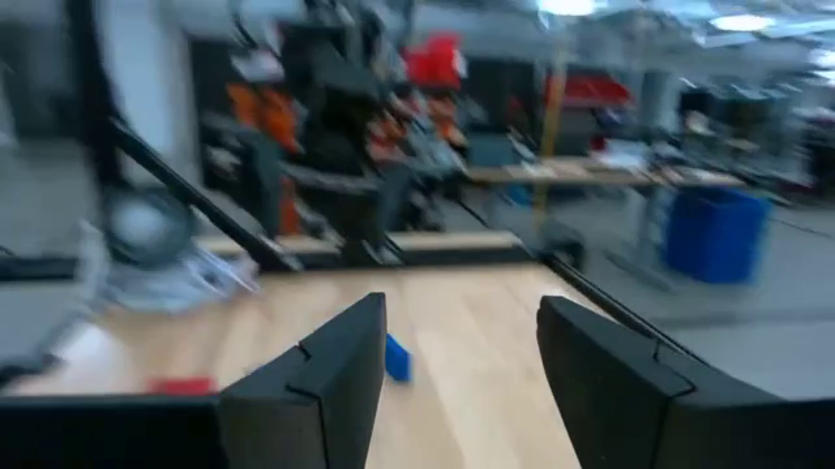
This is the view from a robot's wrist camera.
Input: How far ahead, along the approach direction, is the dark blue block at (398,360) from the gripper fingers?
Output: 283 millimeters.
Input: Looking at this wrist-camera photo, should the end effector go up or down to be pointed right at the dark blue block at (398,360)?
Output: Down.
Input: Checking alignment with the dark blue block at (398,360): does the arm go left or right?
Output: Left.
